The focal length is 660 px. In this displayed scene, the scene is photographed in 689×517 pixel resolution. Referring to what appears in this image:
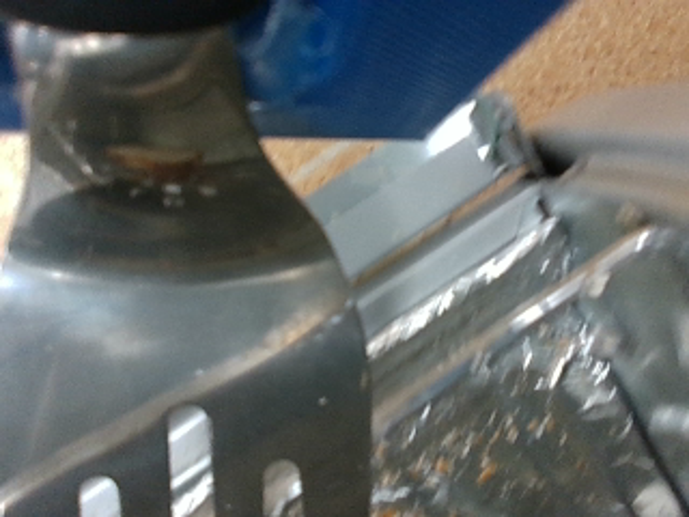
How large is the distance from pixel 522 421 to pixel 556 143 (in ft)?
0.238

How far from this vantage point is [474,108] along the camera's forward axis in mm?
161

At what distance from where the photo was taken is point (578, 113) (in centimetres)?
14.7

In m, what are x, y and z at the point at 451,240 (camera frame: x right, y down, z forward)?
(0.022, -0.004, 0.150)

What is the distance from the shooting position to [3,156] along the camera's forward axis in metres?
0.208

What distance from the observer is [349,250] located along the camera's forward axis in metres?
0.157

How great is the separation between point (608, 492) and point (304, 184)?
0.130 meters

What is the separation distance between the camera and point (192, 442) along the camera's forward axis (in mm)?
144

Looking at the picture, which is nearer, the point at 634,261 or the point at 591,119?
the point at 634,261

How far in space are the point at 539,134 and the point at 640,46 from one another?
0.113 meters

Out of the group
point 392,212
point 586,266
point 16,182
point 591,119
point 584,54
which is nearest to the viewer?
point 586,266

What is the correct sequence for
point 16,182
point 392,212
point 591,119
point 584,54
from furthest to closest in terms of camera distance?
point 584,54 > point 16,182 > point 392,212 > point 591,119

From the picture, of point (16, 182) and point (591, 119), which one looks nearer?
point (591, 119)

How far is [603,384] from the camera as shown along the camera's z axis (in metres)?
0.173

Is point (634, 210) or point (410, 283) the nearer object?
point (634, 210)

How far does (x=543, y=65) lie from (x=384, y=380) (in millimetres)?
141

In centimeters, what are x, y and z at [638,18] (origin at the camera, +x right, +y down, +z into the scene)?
(10.1, -8.5, 23.7)

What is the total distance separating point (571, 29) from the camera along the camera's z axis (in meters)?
0.235

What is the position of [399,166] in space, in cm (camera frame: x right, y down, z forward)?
(1.1, -2.2, 16.1)

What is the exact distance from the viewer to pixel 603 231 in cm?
13.1

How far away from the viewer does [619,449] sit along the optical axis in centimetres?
17.7
